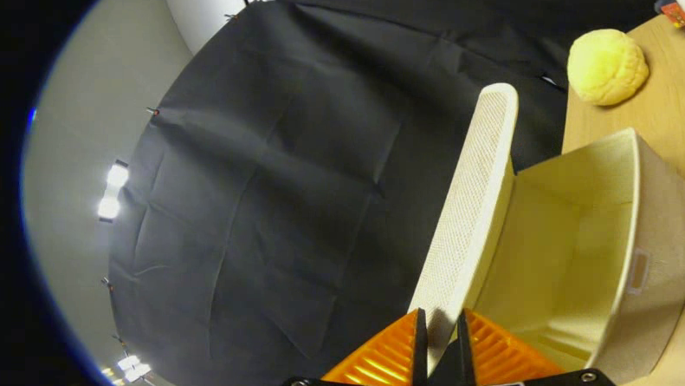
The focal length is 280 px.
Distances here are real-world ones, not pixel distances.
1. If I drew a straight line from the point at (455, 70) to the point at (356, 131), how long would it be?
0.471 m
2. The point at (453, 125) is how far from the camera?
0.936 m
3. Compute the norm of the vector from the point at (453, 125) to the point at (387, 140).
0.253 m
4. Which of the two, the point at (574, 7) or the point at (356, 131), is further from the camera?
The point at (356, 131)
